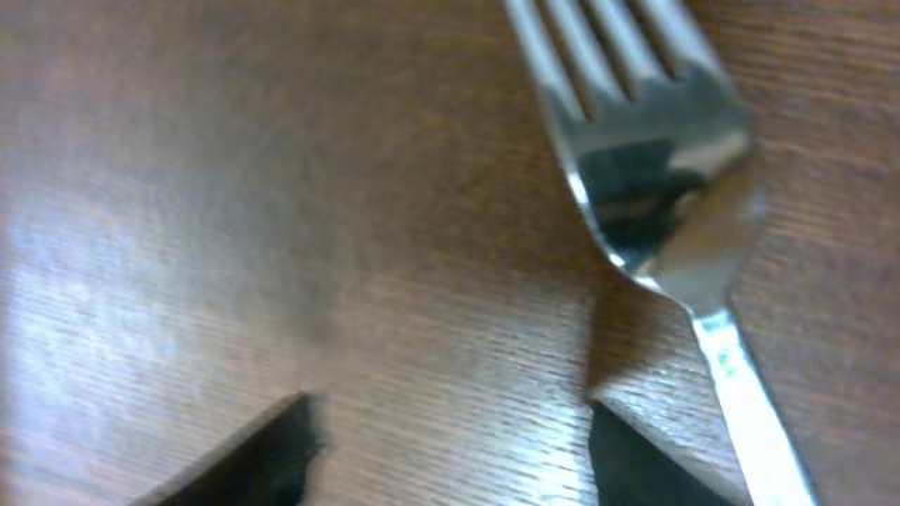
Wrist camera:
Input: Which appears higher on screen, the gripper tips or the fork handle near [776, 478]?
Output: the gripper tips
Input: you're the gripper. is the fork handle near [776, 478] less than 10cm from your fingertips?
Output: yes
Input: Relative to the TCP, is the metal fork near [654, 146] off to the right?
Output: yes
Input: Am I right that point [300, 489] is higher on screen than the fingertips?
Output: no
